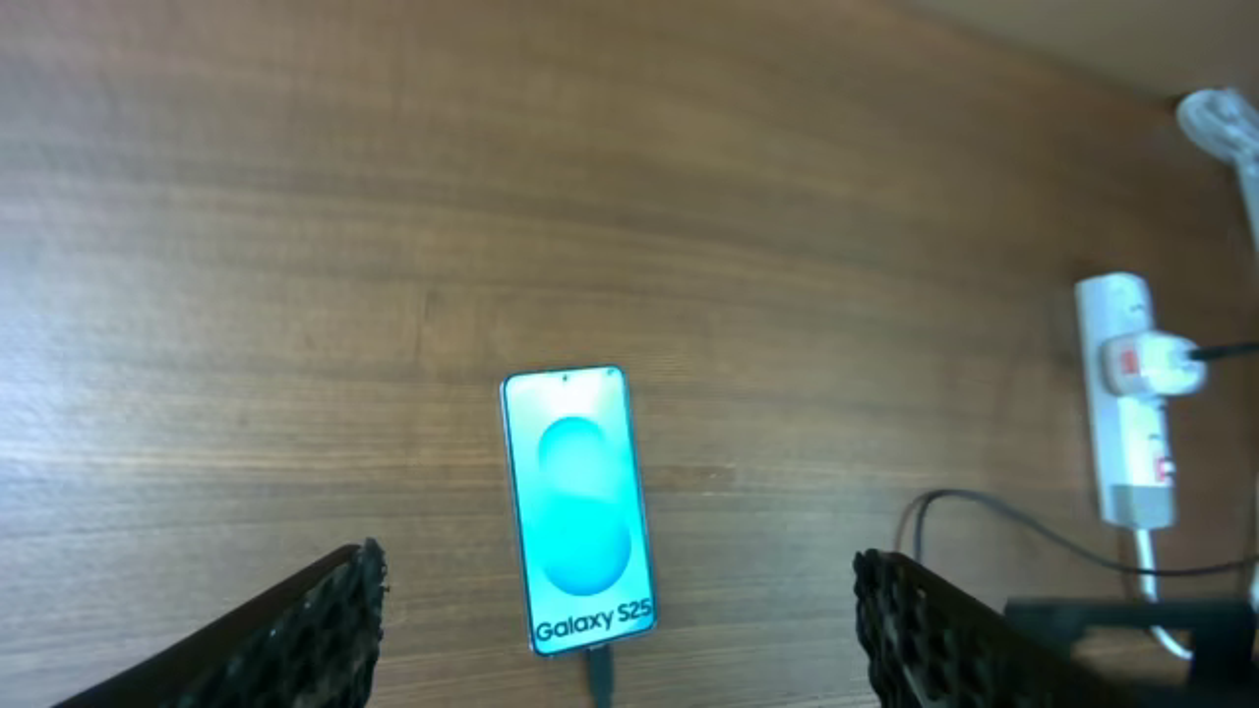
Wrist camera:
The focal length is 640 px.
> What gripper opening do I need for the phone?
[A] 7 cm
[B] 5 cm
[A]
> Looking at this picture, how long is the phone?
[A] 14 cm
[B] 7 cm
[A]
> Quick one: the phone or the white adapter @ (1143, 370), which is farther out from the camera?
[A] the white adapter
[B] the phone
[A]
